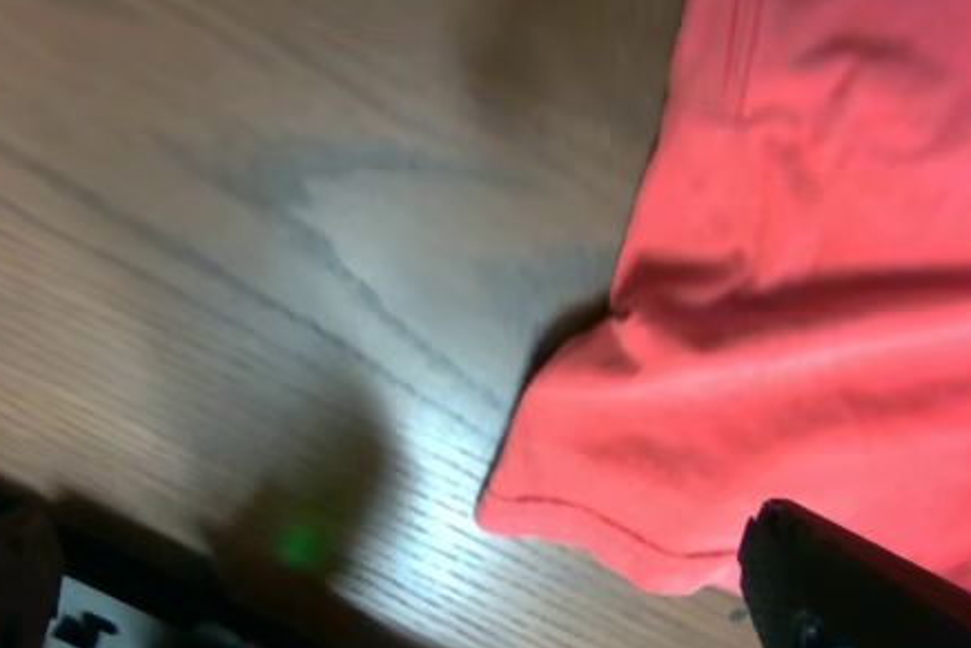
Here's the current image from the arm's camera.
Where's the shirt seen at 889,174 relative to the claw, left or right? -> right
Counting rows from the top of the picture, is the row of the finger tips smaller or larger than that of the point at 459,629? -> smaller
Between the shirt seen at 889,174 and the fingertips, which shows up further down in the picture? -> the fingertips
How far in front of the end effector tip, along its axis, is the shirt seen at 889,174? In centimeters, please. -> 13.3
